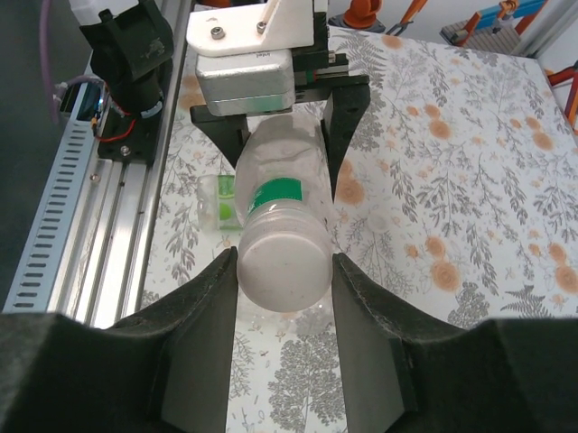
range to the bottle at 215,189 - 16.0 inches
the white cap at 284,265 distance from viewpoint - 5.5 inches
distance from the bottle at 215,189 to the white cap at 284,265 - 11.2 inches
the white cap at 284,265_width - 1.4 inches
